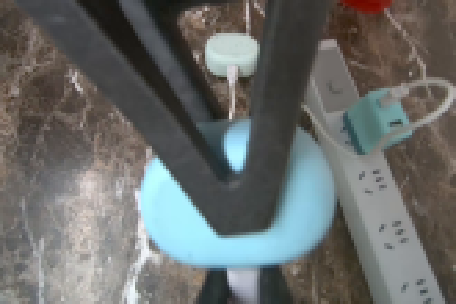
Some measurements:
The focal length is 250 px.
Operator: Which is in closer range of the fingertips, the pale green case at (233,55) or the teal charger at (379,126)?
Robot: The teal charger.
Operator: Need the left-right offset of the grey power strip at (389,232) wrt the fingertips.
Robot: Right: 12.0 centimetres.
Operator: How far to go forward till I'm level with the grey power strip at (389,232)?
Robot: Roughly 9.0 centimetres.
